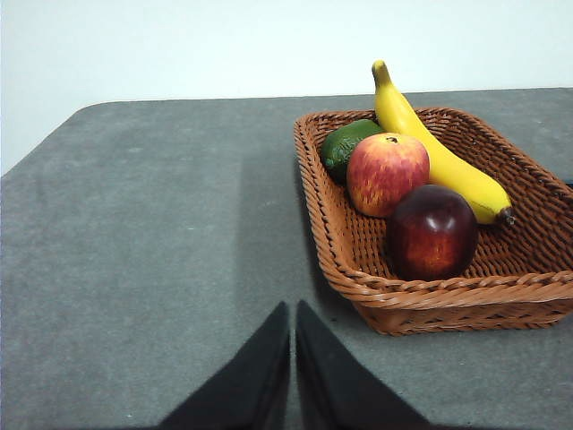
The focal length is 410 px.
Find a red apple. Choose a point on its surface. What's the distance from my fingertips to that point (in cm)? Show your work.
Where the fingertips would meet: at (296, 313), depth ~ 12.3 cm
Red apple: at (389, 165), depth ~ 32.4 cm
Forward = object depth - fingertip depth = 32.4 - 12.3 = 20.1 cm
Right of the fingertips ~ 7.5 cm
Down from the fingertips ~ -7.0 cm
Total distance = sqrt(forward**2 + right**2 + down**2) = sqrt(20.1**2 + 7.5**2 + (-7.0)**2) = 22.6 cm
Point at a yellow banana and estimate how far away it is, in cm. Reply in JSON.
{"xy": [482, 192], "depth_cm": 32.7}
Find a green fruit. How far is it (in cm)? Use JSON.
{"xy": [337, 148], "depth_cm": 39.3}
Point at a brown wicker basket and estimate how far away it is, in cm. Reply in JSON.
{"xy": [516, 286], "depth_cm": 21.4}
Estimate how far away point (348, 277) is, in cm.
22.3
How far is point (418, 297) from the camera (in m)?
0.209
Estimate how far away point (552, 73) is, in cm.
74.1
